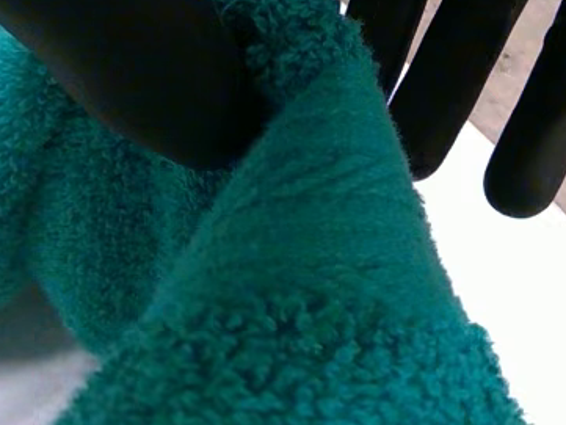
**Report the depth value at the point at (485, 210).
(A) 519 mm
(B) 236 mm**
A

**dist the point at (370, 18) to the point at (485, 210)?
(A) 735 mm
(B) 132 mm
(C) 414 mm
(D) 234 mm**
C

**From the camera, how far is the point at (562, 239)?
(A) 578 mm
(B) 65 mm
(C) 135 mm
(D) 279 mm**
A

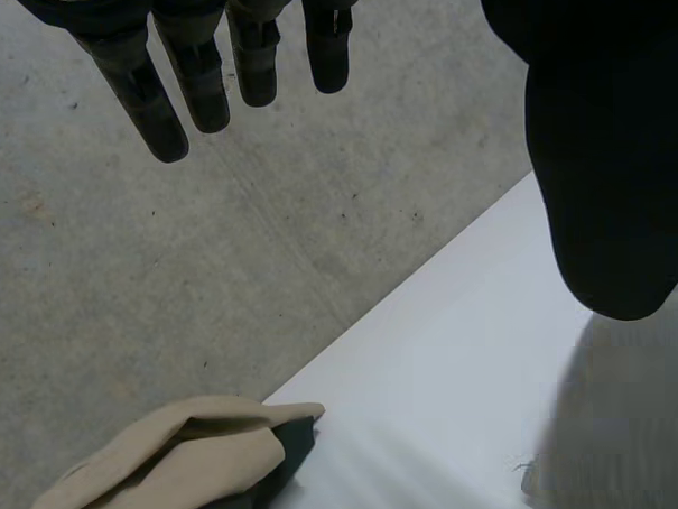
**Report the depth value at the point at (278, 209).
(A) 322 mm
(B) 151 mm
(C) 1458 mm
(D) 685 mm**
D

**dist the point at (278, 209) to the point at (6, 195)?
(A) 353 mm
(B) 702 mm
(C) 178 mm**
A

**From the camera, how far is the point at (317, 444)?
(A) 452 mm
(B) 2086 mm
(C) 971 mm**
A

